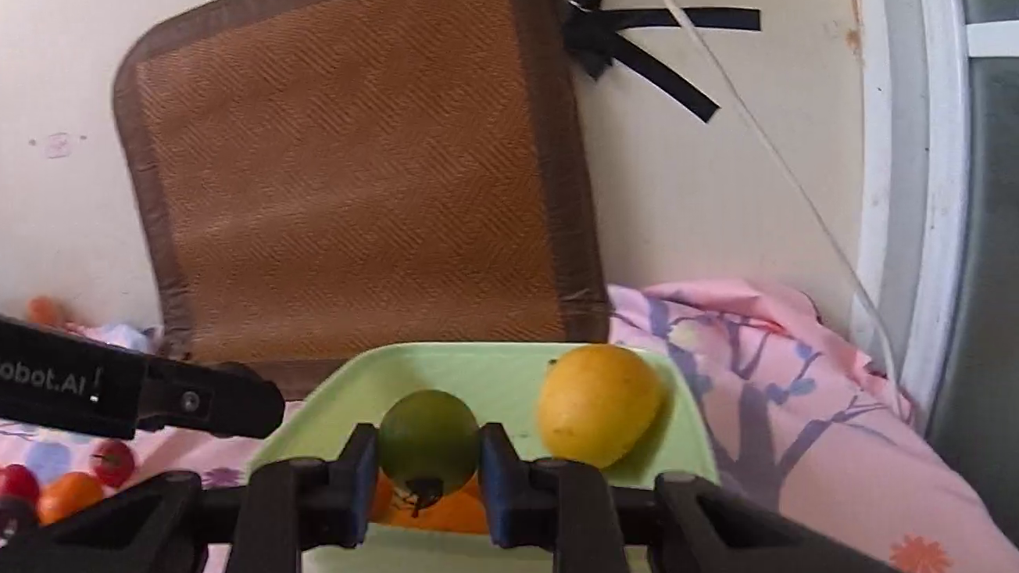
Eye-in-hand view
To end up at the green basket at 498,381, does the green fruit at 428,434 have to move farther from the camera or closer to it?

Farther

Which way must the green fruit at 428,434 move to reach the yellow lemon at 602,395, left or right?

Right

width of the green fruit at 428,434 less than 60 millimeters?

Yes

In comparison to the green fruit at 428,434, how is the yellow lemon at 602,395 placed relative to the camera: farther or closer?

Farther

